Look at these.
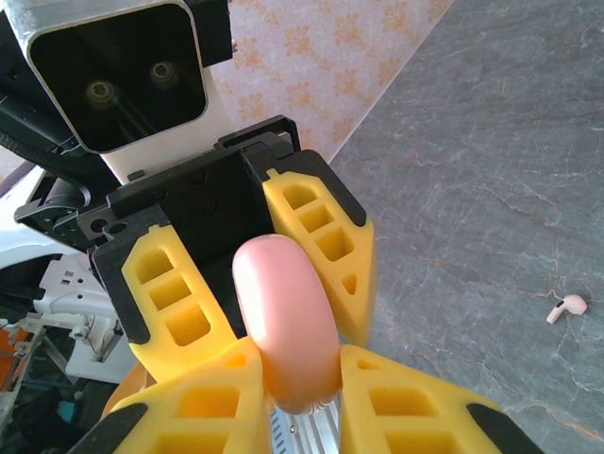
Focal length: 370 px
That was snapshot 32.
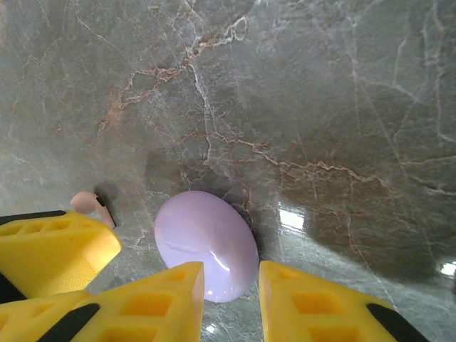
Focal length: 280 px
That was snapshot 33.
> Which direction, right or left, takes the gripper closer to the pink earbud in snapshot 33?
left
